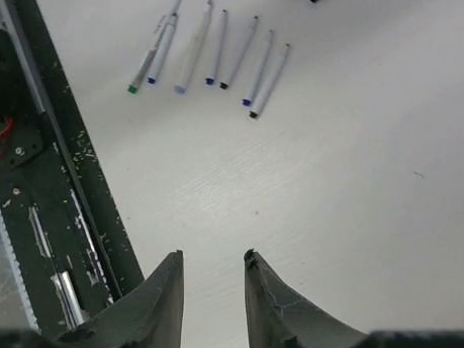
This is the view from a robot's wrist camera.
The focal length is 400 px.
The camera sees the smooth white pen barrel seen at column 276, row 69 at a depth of 41.7 cm.
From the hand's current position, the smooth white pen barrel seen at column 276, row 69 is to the right.
